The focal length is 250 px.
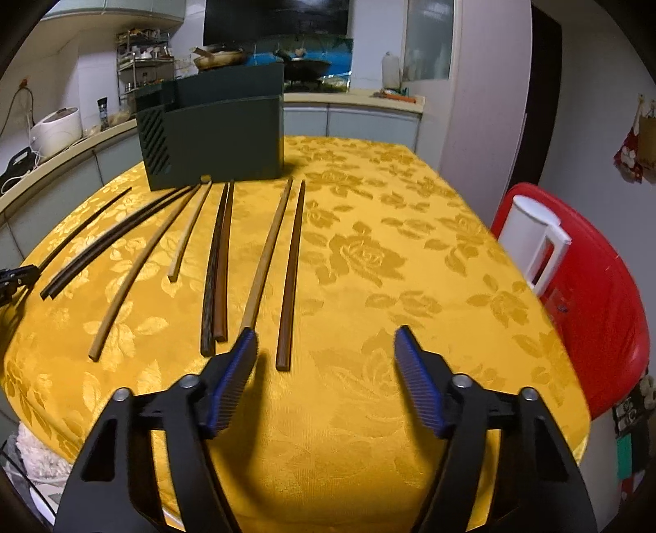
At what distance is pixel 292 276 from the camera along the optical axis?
0.574 ft

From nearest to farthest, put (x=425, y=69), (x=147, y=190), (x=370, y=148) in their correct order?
(x=147, y=190)
(x=370, y=148)
(x=425, y=69)

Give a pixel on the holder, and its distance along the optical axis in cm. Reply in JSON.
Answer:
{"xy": [221, 139], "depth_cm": 27.2}

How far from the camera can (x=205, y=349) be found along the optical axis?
122mm

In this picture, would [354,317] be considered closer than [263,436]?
No

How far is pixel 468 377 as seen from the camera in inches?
2.83

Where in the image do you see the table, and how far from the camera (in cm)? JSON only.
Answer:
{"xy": [410, 245], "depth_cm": 21.4}

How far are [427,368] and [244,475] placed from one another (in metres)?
0.09

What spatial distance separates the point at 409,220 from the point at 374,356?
16.6 cm

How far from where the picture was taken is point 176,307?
14.8 centimetres

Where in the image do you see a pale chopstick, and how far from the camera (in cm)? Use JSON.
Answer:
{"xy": [267, 254], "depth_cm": 19.3}

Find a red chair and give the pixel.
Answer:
(594, 295)

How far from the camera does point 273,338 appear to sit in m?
0.14

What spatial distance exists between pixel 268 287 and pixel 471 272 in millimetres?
165

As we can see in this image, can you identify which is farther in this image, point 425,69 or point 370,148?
point 425,69

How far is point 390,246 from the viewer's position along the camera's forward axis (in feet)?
0.69

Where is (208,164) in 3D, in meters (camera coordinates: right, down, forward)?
(-0.157, -0.141, 0.292)

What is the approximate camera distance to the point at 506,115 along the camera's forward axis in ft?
1.89

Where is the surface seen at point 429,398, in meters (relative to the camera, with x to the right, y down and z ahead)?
(0.034, 0.043, 0.071)

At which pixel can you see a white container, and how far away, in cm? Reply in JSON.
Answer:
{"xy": [533, 241], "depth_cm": 40.1}

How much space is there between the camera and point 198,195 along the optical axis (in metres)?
0.28

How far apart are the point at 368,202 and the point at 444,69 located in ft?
2.61
